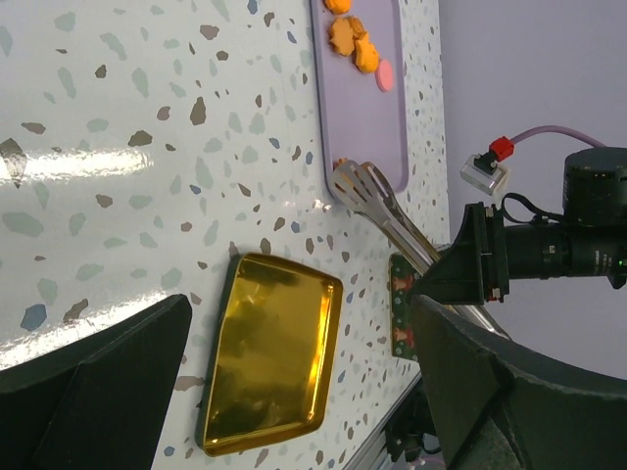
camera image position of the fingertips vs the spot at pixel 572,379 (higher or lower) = higher
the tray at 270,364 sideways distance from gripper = 4 cm left
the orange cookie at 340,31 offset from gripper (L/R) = 4 cm right
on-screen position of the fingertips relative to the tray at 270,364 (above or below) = above
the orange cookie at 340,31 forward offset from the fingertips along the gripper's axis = 40 cm
